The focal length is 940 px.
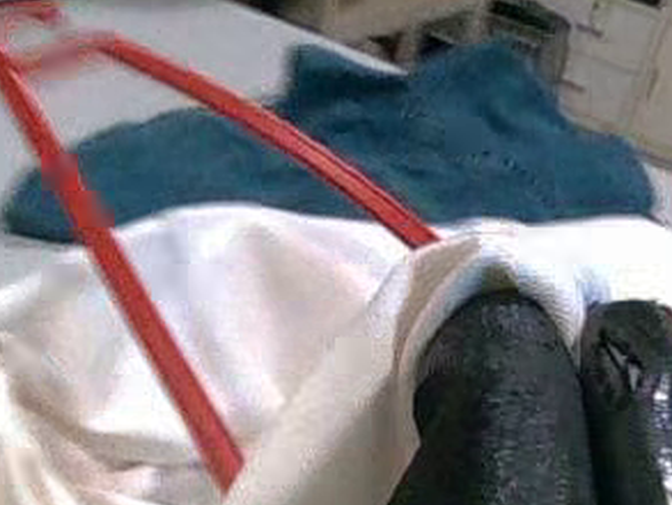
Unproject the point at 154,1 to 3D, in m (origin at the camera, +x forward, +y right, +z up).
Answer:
(0.837, -0.154, 0.218)

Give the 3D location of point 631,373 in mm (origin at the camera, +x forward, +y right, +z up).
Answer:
(73, 24, -10)

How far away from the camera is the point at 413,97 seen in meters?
0.568

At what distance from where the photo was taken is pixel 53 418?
9.63 inches

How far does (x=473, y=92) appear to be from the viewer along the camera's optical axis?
0.563 metres

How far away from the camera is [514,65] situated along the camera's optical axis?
567 mm

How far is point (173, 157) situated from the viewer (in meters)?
0.522

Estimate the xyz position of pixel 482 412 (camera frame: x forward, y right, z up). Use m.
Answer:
(0.068, 0.011, -0.012)

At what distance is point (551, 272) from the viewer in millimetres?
89

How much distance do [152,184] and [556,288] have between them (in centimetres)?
43.1

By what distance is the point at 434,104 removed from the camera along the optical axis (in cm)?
56.2

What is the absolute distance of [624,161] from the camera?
591mm

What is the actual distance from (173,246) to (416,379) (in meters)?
0.193

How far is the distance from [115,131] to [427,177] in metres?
0.173

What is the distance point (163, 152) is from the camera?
1.714 feet
